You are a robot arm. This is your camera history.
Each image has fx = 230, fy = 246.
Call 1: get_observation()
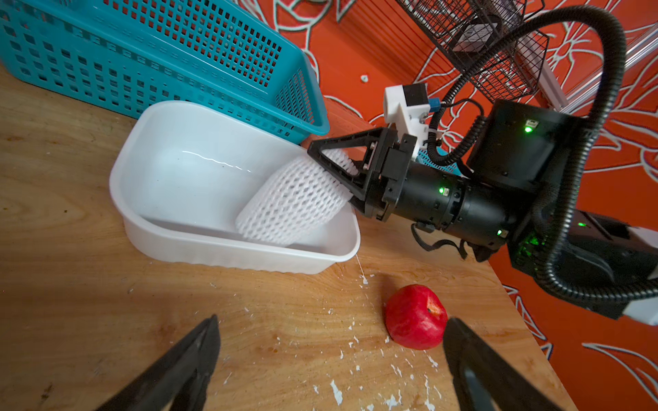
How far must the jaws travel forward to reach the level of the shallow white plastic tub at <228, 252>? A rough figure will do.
96 millimeters
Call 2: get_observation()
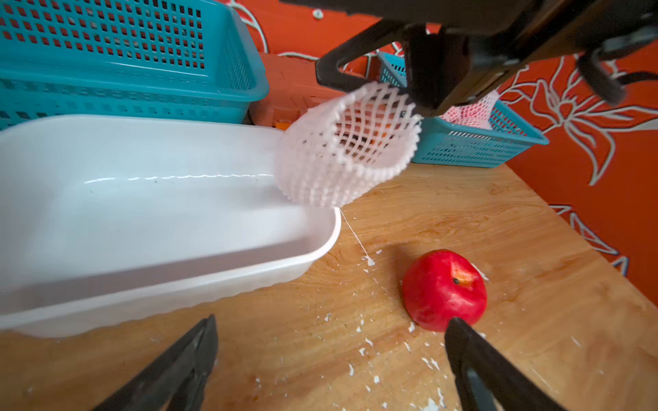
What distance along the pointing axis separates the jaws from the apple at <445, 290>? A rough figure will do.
90 millimeters
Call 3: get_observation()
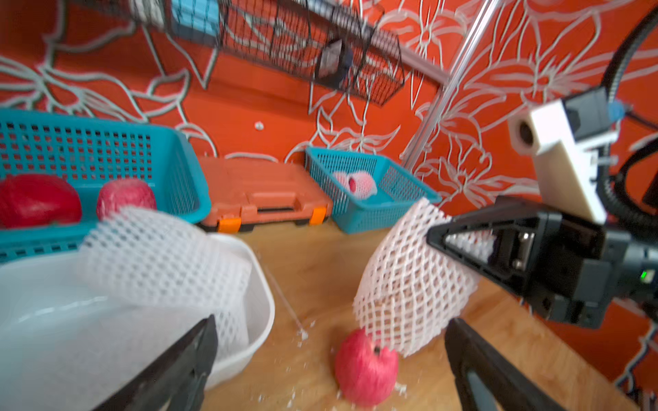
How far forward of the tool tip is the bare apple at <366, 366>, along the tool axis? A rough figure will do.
88 millimeters
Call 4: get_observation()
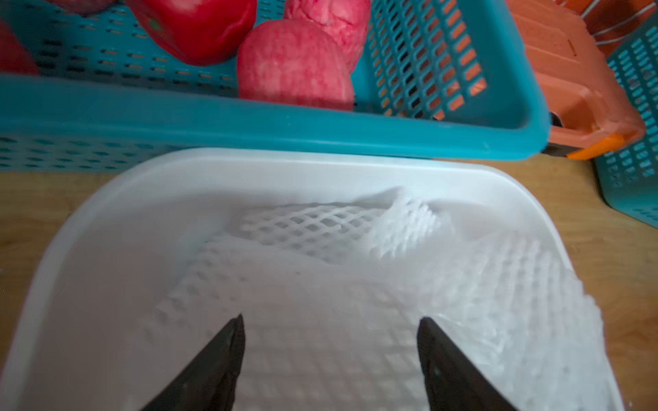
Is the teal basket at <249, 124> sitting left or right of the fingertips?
Left
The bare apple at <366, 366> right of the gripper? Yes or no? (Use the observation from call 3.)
Yes
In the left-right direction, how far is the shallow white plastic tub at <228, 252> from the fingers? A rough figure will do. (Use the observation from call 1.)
Left 90 millimeters
